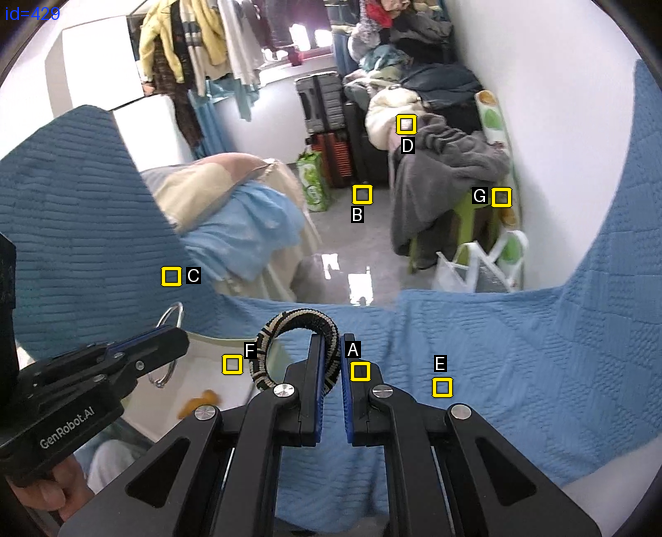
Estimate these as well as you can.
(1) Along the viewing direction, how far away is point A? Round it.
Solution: About 9 centimeters from the camera.
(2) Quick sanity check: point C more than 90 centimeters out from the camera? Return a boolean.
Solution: false
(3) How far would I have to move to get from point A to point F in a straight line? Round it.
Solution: roughly 36 centimeters
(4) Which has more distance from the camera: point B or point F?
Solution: Point B is farther.
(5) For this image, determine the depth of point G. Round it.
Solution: That's 69 centimeters.
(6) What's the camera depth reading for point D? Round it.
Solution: 86 centimeters.
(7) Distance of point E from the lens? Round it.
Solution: About 30 centimeters from the camera.
